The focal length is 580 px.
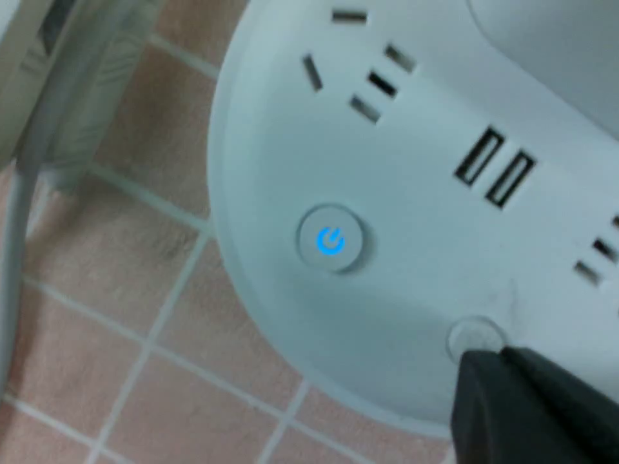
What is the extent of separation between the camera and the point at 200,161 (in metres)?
0.166

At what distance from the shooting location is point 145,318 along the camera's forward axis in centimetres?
17.3

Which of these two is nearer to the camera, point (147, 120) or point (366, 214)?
point (366, 214)

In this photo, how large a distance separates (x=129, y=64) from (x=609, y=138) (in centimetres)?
12.2

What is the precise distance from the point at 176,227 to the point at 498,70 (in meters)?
0.095

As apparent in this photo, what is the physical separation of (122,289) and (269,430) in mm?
62

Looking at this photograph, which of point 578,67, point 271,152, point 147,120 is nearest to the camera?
point 578,67

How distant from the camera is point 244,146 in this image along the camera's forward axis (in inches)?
5.36

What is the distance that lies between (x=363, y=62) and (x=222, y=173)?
0.041 m

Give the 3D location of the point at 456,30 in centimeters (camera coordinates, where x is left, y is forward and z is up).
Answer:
(-3.2, 12.9, 4.3)

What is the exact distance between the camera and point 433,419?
0.146 meters

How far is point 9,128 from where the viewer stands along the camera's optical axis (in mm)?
147

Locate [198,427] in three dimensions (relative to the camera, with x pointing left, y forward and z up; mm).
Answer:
(34, 178, -60)

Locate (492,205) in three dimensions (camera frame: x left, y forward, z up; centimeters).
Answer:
(-4.1, 13.4, 0.6)

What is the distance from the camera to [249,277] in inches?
5.61

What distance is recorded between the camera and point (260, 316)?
0.474 feet

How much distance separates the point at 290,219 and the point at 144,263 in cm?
5.7

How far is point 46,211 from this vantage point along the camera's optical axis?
6.67 inches

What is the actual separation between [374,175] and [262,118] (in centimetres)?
2.9

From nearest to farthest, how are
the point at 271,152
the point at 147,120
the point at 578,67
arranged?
the point at 578,67 → the point at 271,152 → the point at 147,120

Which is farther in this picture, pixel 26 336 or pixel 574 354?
pixel 26 336

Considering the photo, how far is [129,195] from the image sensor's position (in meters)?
0.168

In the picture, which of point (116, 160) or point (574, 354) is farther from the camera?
point (116, 160)
